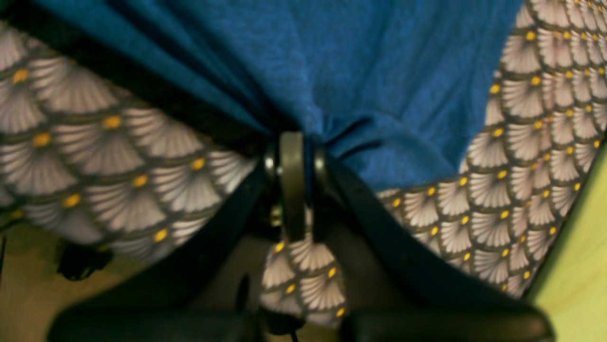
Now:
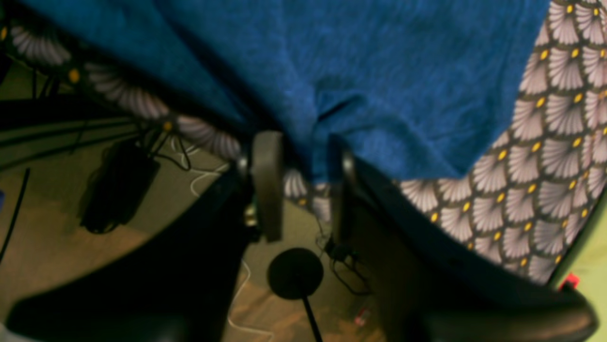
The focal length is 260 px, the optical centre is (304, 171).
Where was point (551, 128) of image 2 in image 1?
[477, 204]
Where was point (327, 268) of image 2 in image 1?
hidden
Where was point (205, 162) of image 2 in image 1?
hidden
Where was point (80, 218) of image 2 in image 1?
[57, 264]
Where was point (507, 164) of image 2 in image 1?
[440, 240]
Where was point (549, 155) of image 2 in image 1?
[479, 227]
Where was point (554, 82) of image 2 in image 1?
[473, 166]
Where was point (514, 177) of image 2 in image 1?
[448, 250]
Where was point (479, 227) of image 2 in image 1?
hidden
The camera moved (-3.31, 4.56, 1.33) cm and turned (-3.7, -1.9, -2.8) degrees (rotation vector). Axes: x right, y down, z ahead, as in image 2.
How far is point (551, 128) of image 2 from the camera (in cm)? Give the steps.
In image 1: (477, 204)
Lens distortion: small
With the camera's turn undone = (477, 204) rotated by (3.7, 1.9, 2.8) degrees = (487, 196)
Parallax in y = 196 − 128 = 68 px
Pixels from centre = 196 − 171 = 25 px
Depth = (focal length × move down − pixels from centre × move ahead) / parallax = (260 × 4.56 − 25 × 1.33) / 68 = (1185.6 − 33.25) / 68 = 1152.35 / 68 = 16.9 cm
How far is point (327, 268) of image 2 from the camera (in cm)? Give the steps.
In image 1: hidden, so can't triangulate
Depth by eye ≈ 105.4 cm
